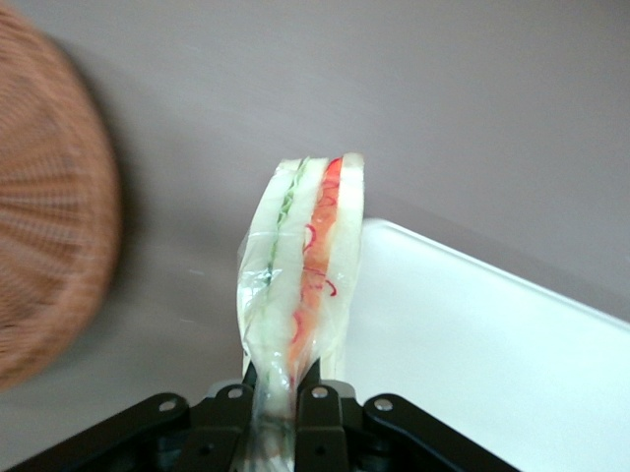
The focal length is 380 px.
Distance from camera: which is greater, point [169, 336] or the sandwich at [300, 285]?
Point [169, 336]
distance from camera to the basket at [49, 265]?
Approximately 11.4in
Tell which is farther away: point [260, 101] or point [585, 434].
Point [585, 434]
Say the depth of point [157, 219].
Approximately 11.9in
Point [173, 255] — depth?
Approximately 12.1in
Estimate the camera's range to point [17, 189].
Approximately 11.1in
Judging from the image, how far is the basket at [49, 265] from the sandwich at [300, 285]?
Approximately 9.7in
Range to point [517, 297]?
Approximately 12.6in
